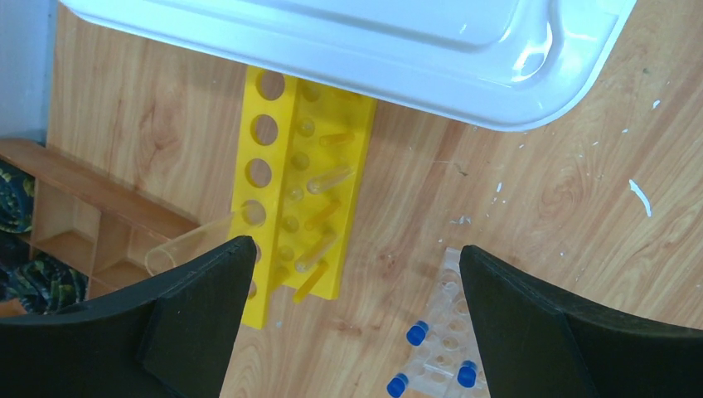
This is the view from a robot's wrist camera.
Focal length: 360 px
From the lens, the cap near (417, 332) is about 10.5 inches away.
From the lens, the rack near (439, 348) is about 13.7 inches away.
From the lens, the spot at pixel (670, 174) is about 10.7 inches away.
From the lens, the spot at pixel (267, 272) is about 11.0 inches away.
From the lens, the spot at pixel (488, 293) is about 4.6 inches away.
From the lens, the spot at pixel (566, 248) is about 12.0 inches away.
